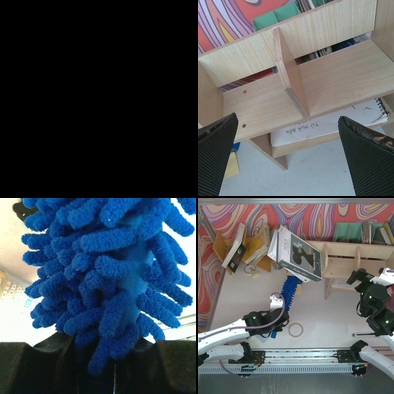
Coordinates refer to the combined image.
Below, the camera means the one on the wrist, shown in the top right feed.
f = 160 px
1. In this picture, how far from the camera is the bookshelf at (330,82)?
12.9 inches.
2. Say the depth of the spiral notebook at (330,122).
15.5 inches.
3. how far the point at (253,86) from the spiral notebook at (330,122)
8.1 inches.
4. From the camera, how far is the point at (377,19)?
12.5 inches.
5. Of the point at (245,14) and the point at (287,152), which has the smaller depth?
The point at (287,152).
